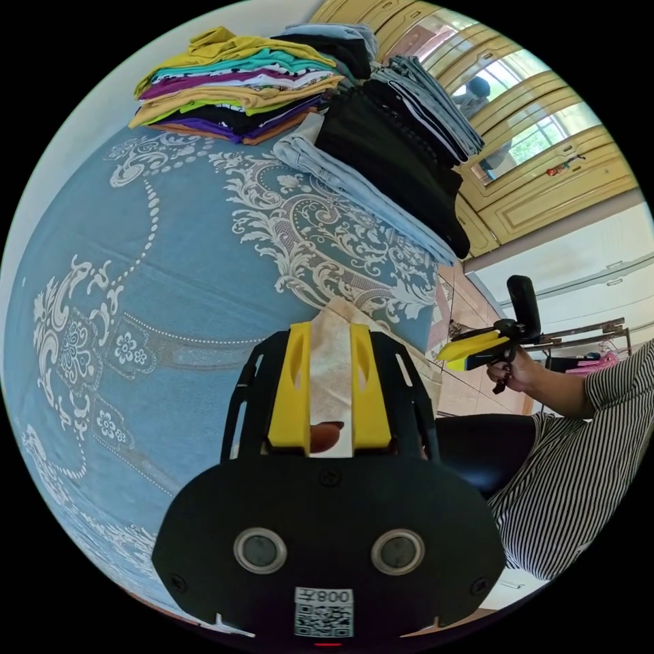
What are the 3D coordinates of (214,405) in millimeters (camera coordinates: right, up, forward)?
(-142, -86, 198)

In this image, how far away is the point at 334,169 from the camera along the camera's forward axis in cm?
25.5

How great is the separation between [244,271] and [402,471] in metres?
0.263

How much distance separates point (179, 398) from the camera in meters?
0.183

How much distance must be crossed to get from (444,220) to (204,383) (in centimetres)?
48.6

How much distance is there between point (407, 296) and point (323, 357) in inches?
7.36

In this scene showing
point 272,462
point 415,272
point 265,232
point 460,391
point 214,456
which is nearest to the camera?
point 272,462

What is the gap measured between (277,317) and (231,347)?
0.070m

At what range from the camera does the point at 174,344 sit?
189 mm

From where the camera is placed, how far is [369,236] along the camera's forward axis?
1.031 feet

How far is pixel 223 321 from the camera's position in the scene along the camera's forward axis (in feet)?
0.708

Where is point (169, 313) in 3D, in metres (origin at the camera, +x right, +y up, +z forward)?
(-0.204, 0.026, 0.191)

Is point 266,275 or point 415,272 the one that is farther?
point 415,272

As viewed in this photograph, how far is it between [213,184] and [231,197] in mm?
52

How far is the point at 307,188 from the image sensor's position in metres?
0.285

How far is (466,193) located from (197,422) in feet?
5.481

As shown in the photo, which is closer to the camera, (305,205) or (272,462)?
(272,462)

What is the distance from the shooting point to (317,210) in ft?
0.934

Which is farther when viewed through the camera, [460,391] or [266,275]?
[460,391]

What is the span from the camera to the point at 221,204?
229 mm

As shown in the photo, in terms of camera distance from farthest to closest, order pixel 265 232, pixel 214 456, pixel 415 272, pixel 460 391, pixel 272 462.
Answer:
pixel 460 391, pixel 415 272, pixel 265 232, pixel 214 456, pixel 272 462

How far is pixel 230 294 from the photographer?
0.732 feet

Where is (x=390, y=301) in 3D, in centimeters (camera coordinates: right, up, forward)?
(9.7, 5.4, 30.3)
